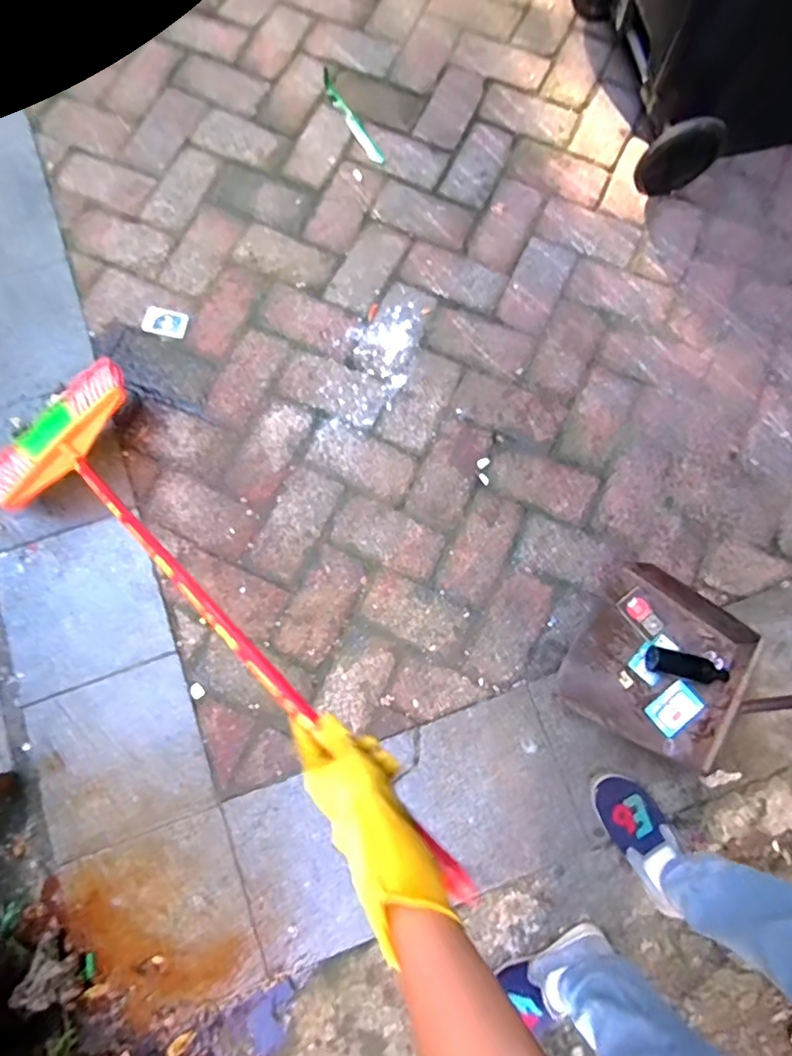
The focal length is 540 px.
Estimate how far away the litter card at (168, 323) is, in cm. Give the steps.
Edges: (143, 317), (187, 329)
Real span ≈ 10.0 cm
Span in pixels = √((187 − 143)² + (329 − 317)²) = 46 px
Distance from the camera = focal length × real span / span in pixels = 540 × 10.0 / 46 = 117.4 cm
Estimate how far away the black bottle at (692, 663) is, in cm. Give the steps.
Edges: (644, 656), (730, 677)
Real span ≈ 15.1 cm
Span in pixels = √((730 − 644)² + (677 − 656)²) = 89 px
Distance from the camera = focal length × real span / span in pixels = 540 × 15.1 / 89 = 91.6 cm
